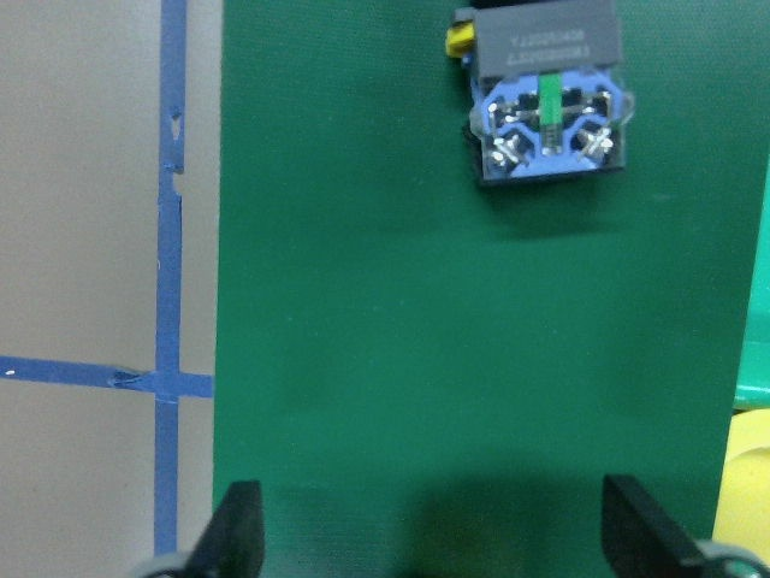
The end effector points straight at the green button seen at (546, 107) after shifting 25 millimeters to the right and 102 millimeters up.
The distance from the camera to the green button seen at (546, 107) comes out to 130 millimeters.
